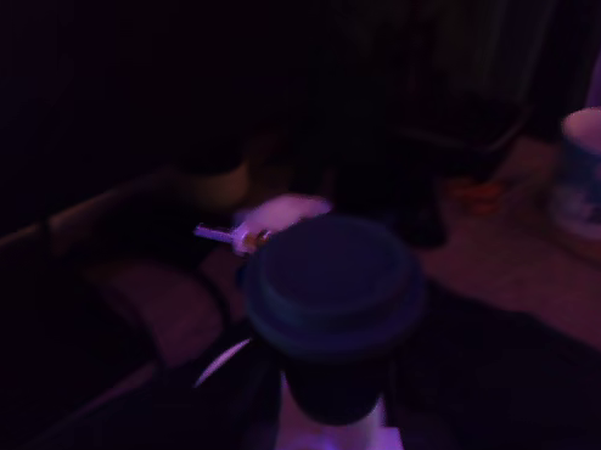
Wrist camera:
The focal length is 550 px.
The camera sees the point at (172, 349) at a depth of 36.4 cm.
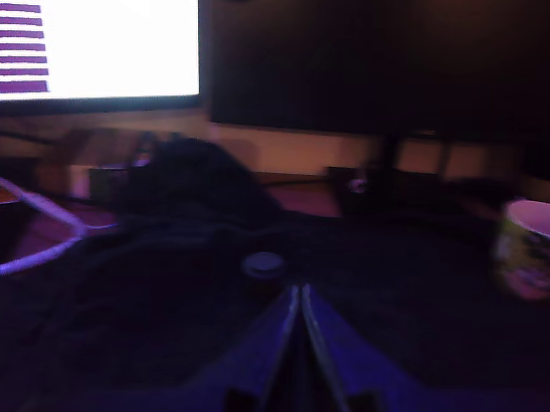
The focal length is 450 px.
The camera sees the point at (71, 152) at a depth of 55.0 cm.
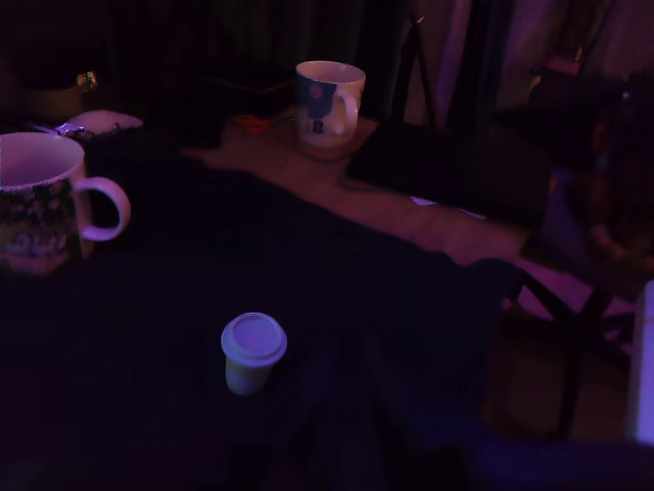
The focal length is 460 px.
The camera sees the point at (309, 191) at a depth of 48.5 cm.
